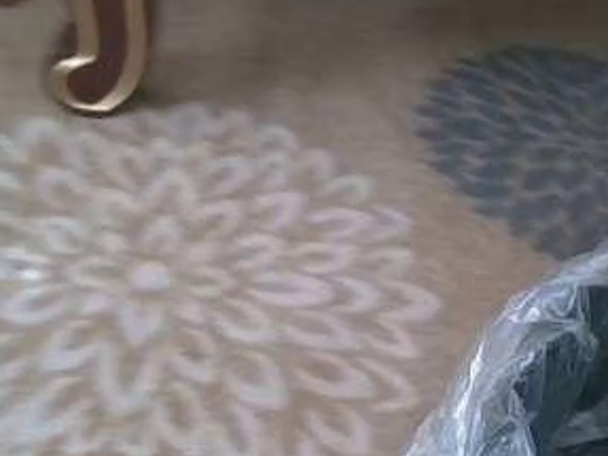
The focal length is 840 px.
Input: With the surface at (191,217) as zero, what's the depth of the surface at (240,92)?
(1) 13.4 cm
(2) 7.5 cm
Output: (1)
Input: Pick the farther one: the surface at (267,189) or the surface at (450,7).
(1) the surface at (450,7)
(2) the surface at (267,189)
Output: (1)
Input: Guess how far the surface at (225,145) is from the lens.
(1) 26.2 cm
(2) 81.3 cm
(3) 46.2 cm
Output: (2)
